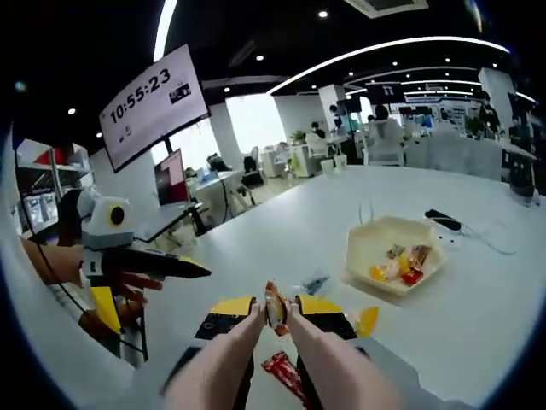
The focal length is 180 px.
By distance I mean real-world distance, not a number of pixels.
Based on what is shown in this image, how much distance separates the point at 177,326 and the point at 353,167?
3.523 ft

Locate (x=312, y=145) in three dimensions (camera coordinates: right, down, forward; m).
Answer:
(0.717, -1.321, 3.381)

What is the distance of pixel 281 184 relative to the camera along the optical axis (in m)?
4.154

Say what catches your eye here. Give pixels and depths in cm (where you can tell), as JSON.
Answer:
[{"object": "small orange-wrapped candy", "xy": [274, 307], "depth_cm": 11.2}, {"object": "cable", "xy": [444, 220]}, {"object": "tray", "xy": [357, 256], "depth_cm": 33.2}]

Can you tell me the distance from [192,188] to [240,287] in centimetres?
198.3

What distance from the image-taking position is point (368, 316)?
19.7 cm

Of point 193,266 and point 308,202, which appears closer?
point 193,266

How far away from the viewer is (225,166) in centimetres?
432.6

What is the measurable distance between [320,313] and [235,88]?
18.940 feet

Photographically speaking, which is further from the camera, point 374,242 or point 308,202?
point 308,202

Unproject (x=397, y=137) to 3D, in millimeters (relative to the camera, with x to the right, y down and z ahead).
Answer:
(1407, -866, 1639)

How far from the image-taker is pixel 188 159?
13.631 ft

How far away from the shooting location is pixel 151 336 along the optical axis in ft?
0.785

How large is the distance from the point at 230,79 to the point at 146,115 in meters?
3.851

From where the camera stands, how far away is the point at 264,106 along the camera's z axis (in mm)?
5011

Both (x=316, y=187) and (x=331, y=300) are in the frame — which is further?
(x=316, y=187)

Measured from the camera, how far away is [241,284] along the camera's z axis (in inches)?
14.16

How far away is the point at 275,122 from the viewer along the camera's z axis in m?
5.318
